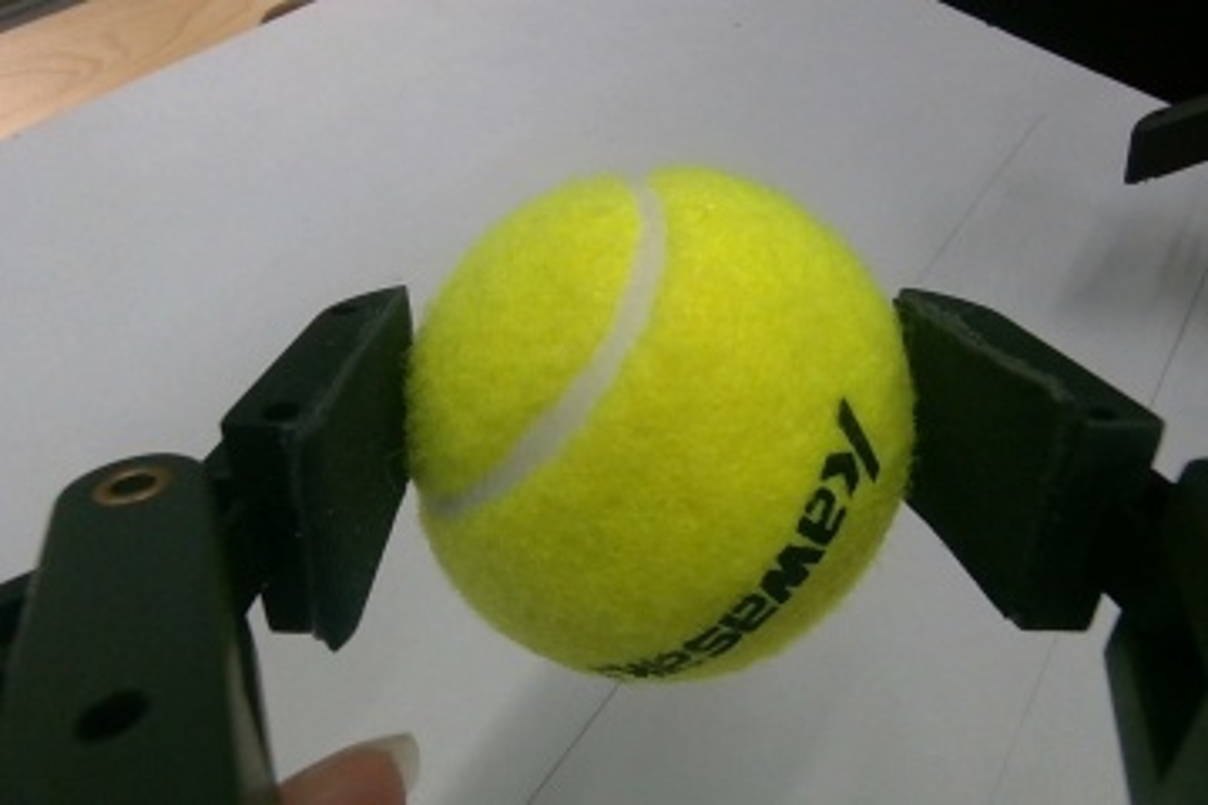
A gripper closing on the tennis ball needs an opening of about 6.6 cm.
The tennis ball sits 7.8 cm from the camera.
